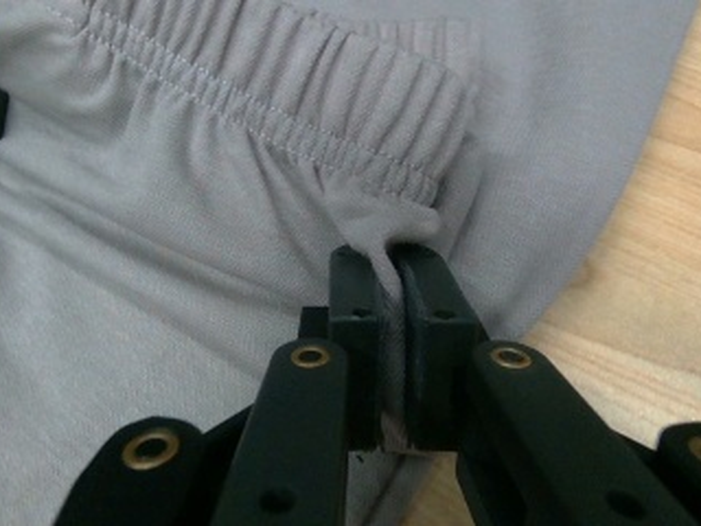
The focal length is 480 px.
Q: Point to the stretchy waistband.
A: (288, 93)
Q: Depth estimate for the spot at (349, 189), please. (Unit: millimeters) No need to be exact.
A: 100mm, roughly.
Q: how far is the spot at (38, 27) from the spot at (491, 71) in real life
(Unit: millimeters) No need to be exact.
A: My estimate is 113mm.
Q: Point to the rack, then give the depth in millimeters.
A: I can't spot any rack.
Q: Locate the grey pants and estimate the distance from the camera (millimeters).
A: (143, 272), 101mm
